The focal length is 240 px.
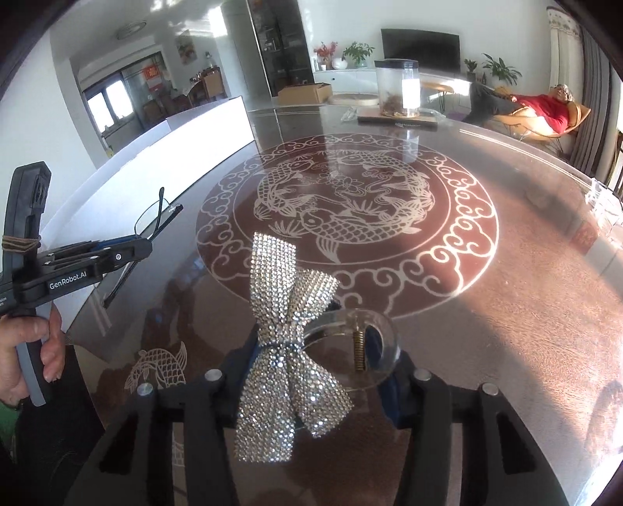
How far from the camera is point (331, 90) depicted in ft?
7.689

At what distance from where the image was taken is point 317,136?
14.82 inches

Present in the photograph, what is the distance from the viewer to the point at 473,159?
10.68 inches

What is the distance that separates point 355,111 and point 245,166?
27.9 cm

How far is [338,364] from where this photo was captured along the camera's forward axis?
14.1cm

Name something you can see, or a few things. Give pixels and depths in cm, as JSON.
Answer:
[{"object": "flat board", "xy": [370, 119], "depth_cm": 39.2}]

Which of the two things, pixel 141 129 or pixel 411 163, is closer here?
pixel 411 163

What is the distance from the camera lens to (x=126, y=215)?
0.257 meters

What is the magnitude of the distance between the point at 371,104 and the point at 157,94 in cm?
436.3

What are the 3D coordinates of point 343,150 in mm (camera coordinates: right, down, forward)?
(41, -171, 321)

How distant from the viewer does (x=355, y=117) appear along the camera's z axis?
0.417 meters

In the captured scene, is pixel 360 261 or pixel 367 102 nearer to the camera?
pixel 360 261

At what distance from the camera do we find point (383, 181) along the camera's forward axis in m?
0.256

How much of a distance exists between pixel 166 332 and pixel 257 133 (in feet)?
1.452

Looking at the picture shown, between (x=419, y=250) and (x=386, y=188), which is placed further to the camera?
(x=386, y=188)

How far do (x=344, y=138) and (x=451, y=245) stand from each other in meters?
0.266

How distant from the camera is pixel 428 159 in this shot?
0.278m

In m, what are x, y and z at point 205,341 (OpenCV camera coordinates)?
(-0.085, 0.057, 0.166)
